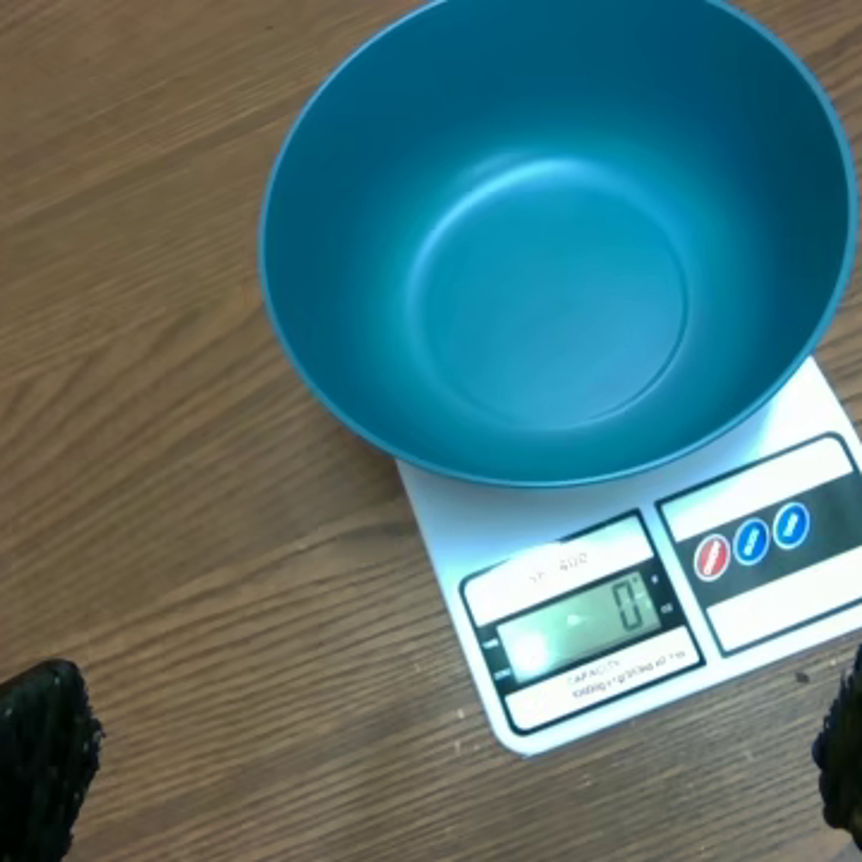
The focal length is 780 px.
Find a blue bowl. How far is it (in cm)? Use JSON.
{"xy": [559, 226], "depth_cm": 28.9}
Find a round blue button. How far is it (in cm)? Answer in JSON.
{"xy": [793, 518], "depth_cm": 26.3}
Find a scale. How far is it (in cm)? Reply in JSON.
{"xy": [640, 585], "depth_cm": 26.4}
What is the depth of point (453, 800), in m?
0.268
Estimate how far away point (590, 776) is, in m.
0.264
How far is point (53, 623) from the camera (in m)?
0.311
